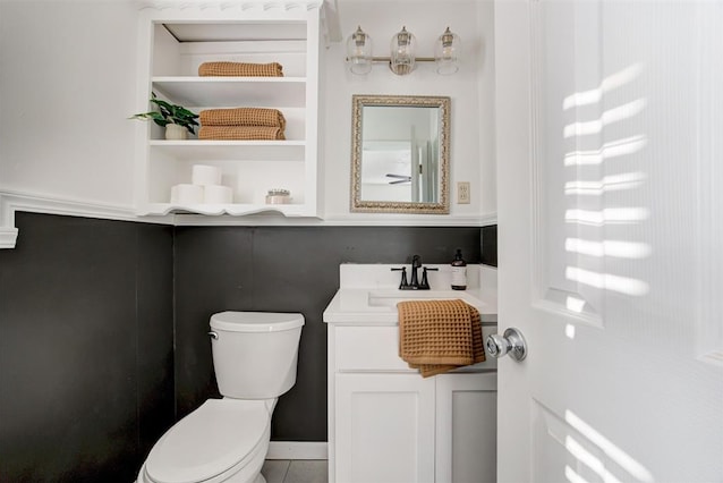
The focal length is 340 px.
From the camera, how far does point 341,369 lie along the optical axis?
121cm

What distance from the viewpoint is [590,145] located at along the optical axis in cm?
50

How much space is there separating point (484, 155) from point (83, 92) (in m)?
1.64

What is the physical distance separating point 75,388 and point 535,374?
1.37 meters

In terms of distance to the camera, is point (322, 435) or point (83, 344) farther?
point (322, 435)

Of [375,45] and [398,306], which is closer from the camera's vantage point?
[398,306]

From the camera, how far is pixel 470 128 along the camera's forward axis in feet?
5.71

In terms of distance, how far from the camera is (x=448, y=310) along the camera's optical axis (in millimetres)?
1194

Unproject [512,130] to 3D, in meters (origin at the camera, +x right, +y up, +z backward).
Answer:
(0.31, 0.22, -0.69)

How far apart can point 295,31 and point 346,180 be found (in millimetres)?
726

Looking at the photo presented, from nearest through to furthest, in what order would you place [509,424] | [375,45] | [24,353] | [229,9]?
[509,424] → [24,353] → [229,9] → [375,45]

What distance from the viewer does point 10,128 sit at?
911 millimetres

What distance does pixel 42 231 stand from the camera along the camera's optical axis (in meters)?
1.01

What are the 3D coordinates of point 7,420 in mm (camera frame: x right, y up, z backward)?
(-941, -474, -900)

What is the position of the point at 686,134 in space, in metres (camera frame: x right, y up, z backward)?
(0.35, 0.12, -0.37)

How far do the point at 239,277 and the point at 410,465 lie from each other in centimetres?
114

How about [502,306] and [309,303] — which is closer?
[502,306]

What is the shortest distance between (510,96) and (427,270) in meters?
1.12

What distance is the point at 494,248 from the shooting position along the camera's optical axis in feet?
5.03

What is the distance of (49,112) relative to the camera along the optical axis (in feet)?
3.34

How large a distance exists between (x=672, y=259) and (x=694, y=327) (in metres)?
0.07

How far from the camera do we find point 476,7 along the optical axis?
1.73m

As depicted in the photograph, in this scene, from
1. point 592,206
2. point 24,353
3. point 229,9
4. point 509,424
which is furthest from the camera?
point 229,9
